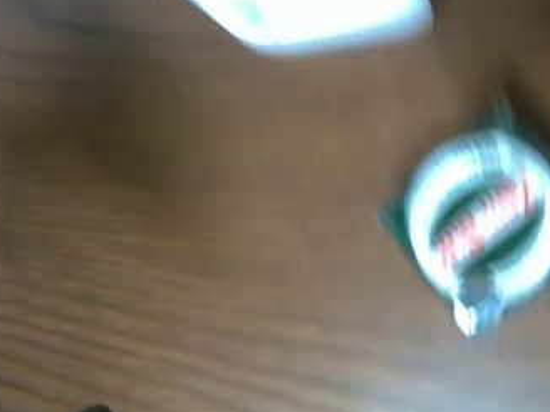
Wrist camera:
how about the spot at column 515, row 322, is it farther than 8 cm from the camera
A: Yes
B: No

A

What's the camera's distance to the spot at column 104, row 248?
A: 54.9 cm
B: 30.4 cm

B

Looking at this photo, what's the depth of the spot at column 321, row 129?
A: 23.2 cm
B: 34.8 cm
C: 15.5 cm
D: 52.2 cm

A

